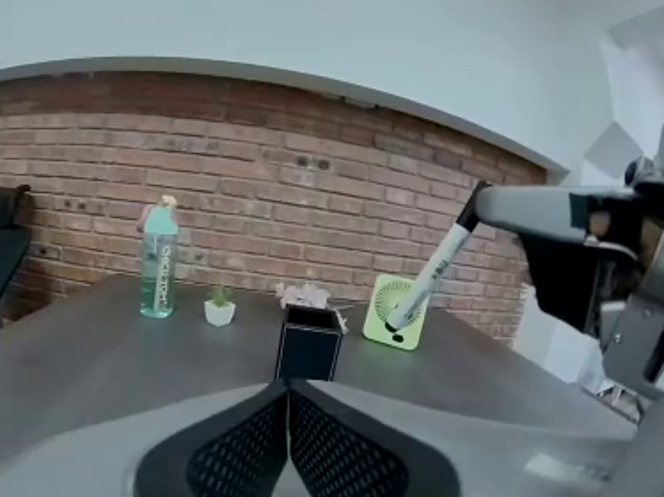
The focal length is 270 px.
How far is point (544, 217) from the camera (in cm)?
12.1
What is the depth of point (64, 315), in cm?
46.5
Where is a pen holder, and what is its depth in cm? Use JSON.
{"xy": [311, 341], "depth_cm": 37.6}
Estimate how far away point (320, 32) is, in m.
0.668
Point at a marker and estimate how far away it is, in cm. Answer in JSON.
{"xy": [430, 274], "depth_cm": 19.6}
